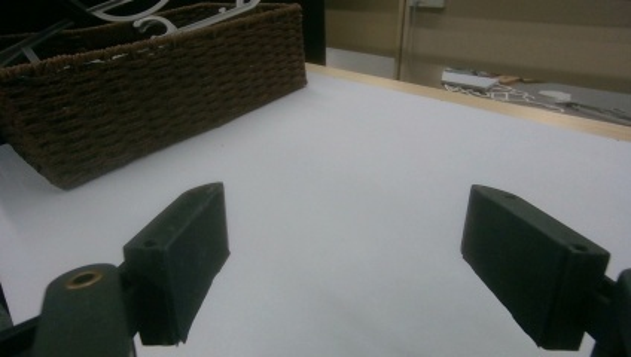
What's the range from the camera to point (x=360, y=119) in meters?
It's about 0.425 metres away.
Point to the basket. If something is missing from the image, reply missing.
(x=151, y=82)
depth of point (x=369, y=302)
Use meters.
It's roughly 0.209 metres from the lens.
